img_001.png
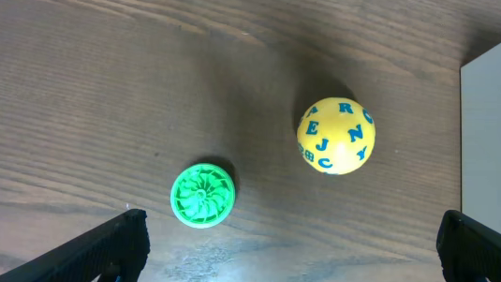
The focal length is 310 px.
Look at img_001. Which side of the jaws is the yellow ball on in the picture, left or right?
Right

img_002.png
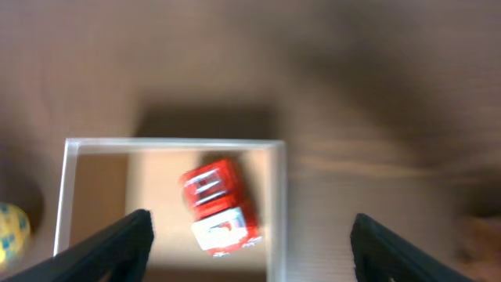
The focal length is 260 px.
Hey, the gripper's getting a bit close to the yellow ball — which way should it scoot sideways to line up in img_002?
Left

